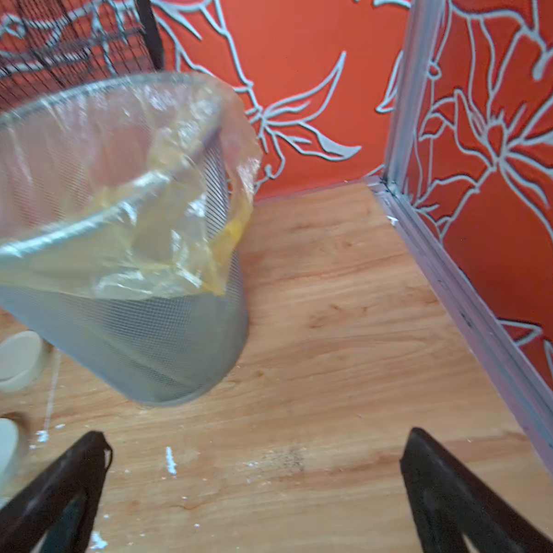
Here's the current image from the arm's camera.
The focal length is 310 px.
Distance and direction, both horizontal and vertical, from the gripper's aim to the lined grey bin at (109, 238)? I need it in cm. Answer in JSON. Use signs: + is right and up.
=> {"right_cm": -8.7, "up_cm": 2.2}
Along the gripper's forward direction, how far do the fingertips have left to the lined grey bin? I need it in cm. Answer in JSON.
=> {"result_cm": 10.6}
